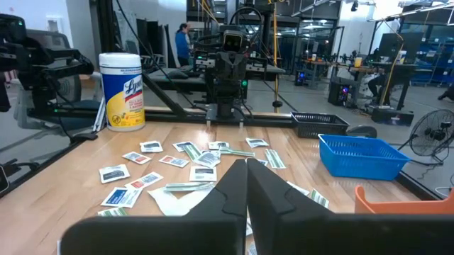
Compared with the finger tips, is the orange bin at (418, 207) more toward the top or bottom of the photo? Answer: The orange bin at (418, 207) is closer to the bottom edge than the finger tips.
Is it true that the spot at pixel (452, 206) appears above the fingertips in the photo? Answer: No.
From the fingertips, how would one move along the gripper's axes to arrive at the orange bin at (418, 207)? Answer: Looks like 267 mm right, 166 mm down and 170 mm forward.
